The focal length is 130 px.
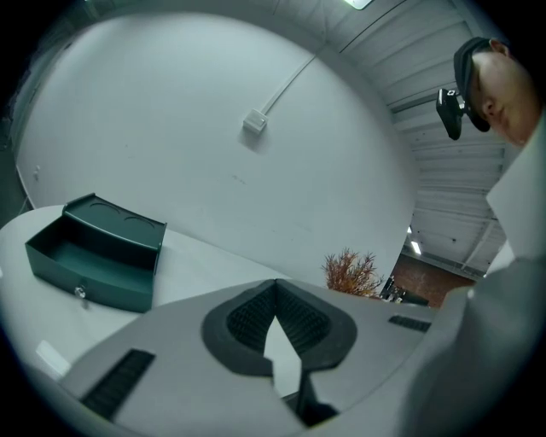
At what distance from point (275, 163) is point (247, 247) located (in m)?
0.414

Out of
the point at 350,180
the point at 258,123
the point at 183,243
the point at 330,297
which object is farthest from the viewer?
the point at 350,180

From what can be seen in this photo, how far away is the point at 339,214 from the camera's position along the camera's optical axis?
0.731 metres

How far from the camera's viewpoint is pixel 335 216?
72.5cm

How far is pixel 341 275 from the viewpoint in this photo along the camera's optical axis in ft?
1.185

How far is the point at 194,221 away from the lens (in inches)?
19.84

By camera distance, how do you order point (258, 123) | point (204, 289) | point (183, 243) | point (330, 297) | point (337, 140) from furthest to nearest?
1. point (337, 140)
2. point (258, 123)
3. point (183, 243)
4. point (204, 289)
5. point (330, 297)

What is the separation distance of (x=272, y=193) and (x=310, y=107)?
21.55 inches

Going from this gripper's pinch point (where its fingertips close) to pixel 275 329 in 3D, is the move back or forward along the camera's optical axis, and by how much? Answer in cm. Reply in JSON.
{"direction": "forward", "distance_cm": 14.0}

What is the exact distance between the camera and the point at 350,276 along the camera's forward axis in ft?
1.145

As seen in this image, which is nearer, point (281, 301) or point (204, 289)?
point (281, 301)

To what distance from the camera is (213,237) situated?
0.539 meters

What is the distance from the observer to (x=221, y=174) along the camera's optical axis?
510mm

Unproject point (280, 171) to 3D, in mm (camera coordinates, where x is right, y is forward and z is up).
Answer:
(32, 584, 219)

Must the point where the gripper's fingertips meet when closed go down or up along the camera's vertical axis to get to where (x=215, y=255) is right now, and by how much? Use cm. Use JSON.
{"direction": "down", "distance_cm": 9.5}

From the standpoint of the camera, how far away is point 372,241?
2.943ft

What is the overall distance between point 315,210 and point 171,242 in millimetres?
660

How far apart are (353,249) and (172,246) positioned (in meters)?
1.035

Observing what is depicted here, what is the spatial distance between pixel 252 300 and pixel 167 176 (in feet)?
1.998

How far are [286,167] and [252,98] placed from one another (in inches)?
15.20

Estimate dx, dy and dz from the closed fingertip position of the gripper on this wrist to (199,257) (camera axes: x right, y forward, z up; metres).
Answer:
(-0.262, 0.284, -0.083)

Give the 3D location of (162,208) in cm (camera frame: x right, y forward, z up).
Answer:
(-47.6, 45.1, 3.8)

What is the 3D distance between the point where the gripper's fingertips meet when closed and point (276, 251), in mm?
545

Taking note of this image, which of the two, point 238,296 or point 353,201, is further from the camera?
point 353,201

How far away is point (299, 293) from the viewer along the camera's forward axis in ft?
0.276

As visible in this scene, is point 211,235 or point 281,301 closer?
point 281,301

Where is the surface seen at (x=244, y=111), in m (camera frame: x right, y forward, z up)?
(-0.134, 0.487, 0.491)
